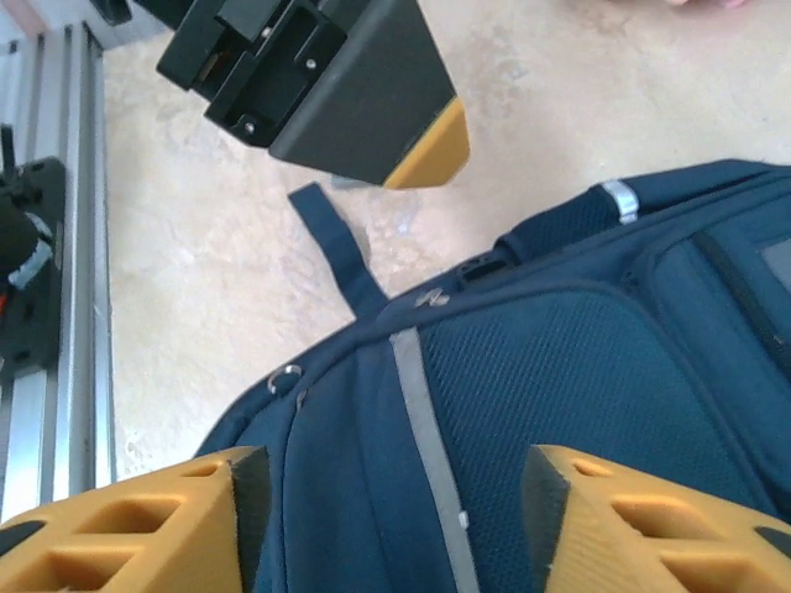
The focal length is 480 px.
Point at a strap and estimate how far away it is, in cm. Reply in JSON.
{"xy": [361, 290], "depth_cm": 31.5}
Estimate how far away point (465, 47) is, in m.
0.434
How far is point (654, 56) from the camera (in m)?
0.400
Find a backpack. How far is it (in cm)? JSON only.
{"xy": [619, 330], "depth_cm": 19.8}
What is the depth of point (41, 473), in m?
0.284
